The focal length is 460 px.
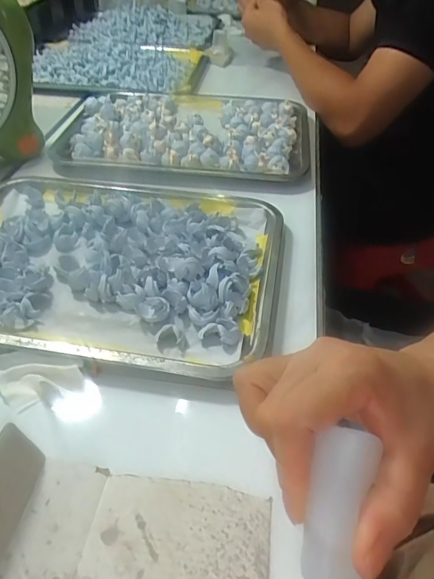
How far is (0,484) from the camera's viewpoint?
27.3 centimetres

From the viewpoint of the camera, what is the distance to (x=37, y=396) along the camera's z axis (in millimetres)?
354

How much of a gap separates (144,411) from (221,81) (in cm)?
73.1

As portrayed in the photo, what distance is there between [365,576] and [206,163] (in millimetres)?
510

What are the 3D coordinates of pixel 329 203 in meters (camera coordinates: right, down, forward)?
(0.228, -0.175, 0.941)

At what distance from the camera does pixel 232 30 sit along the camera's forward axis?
3.627 ft

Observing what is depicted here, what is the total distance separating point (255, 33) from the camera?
90.1 cm

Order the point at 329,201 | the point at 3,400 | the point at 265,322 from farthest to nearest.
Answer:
the point at 329,201, the point at 265,322, the point at 3,400

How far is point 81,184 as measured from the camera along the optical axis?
57.2cm

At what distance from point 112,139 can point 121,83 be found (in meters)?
0.264

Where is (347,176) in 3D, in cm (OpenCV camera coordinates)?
(24.7, -21.5, 88.0)

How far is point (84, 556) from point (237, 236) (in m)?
0.342

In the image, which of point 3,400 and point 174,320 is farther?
point 174,320

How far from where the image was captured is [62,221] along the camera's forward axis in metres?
0.503

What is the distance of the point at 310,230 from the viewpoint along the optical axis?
0.530 metres

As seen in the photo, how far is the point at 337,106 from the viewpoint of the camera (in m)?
0.812

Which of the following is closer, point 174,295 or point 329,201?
point 174,295

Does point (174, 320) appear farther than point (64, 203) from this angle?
No

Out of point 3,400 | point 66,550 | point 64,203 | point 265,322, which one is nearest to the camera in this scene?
point 66,550

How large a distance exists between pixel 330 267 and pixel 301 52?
1.588ft

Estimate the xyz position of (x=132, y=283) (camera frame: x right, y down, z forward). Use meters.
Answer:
(-0.080, -0.006, 0.434)

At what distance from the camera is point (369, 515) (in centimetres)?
18.3

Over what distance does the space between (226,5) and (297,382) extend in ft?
4.034
